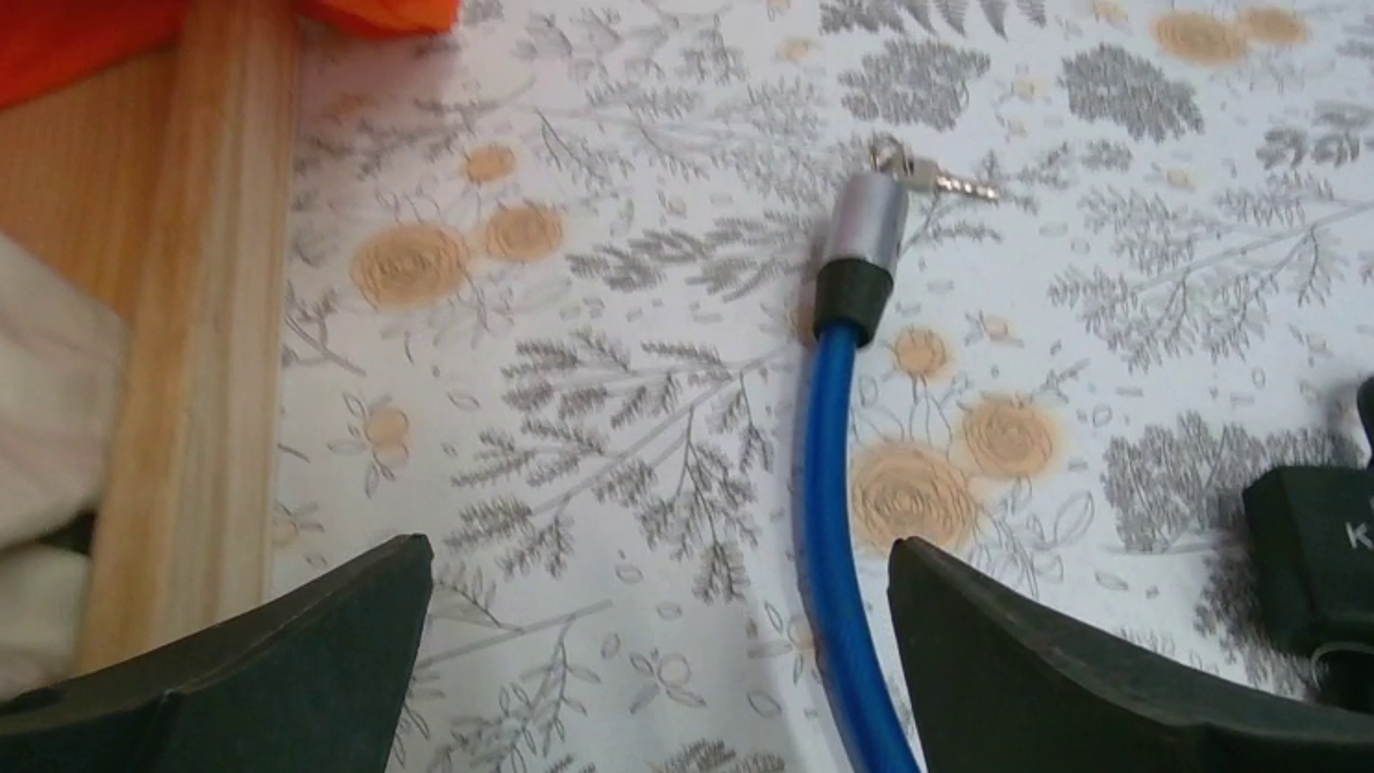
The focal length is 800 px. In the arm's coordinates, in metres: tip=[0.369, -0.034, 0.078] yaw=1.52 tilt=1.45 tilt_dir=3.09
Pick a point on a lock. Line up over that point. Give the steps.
Lock: pixel (1347, 526)
Where the gripper would land: (656, 666)
Error right in the image ≈ 0.178 m
Error up in the image ≈ 0.030 m
Image right, in the arm's axes = (cos(yaw), sin(yaw)) = (cos(1.52), sin(1.52)) = (0.051, 0.999)
Image up, in the arm's axes = (-sin(yaw), cos(yaw)) = (-0.999, 0.051)
Move = error right × image right + error up × image up = 0.178 × (0.051, 0.999) + 0.030 × (-0.999, 0.051) = (-0.021, 0.179) m
New position = tip + move = (0.369, -0.034) + (-0.021, 0.179) = (0.348, 0.145) m
Distance to move = √((-0.021)² + 0.179²) = 0.180 m
Lined up before moving (within 0.02 m)? 0.180 ≥ 0.02, so no
